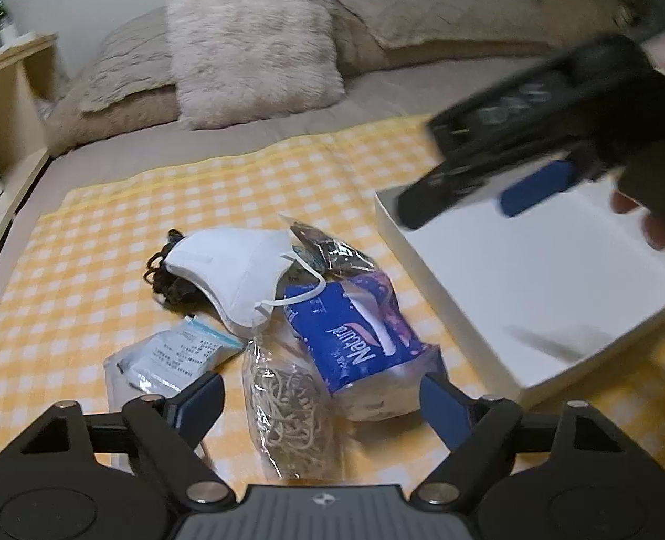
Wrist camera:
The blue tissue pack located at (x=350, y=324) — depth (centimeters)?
25.6 cm
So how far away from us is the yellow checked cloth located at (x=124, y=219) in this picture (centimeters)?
50.6 cm
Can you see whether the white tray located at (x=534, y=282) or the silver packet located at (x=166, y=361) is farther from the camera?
The white tray
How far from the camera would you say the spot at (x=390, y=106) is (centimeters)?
73.2 cm
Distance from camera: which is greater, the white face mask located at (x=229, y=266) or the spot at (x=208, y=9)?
The spot at (x=208, y=9)
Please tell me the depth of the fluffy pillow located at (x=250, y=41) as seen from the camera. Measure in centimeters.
68.2 cm
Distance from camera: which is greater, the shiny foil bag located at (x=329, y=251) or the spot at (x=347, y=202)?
The spot at (x=347, y=202)
